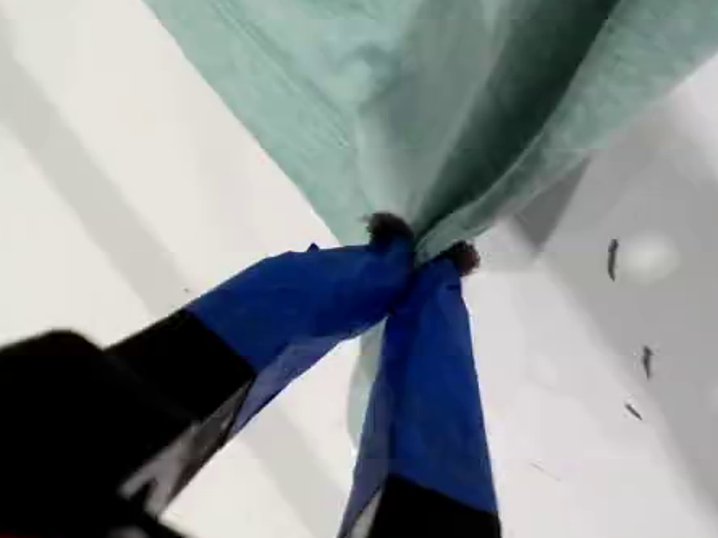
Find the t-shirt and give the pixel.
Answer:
(434, 46)

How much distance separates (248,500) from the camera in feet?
1.09

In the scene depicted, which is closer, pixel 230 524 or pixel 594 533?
pixel 594 533

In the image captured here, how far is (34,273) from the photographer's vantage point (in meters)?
0.35

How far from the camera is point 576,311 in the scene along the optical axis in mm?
201

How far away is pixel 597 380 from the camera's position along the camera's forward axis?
20.5cm

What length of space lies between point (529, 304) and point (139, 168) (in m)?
0.15

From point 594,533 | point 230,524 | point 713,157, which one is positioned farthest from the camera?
point 230,524

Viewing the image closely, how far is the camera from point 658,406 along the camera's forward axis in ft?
0.65

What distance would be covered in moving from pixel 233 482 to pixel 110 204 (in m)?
0.12

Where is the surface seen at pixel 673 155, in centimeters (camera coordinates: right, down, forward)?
(6.8, -2.5, 17.1)

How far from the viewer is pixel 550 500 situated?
0.763ft

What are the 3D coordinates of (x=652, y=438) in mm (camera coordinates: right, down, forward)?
(77, 45, 204)

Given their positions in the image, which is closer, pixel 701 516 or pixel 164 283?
pixel 701 516

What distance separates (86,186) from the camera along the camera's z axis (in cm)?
30.1

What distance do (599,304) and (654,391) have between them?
1.05 inches

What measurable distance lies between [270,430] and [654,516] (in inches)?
5.78

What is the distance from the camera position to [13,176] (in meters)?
0.32
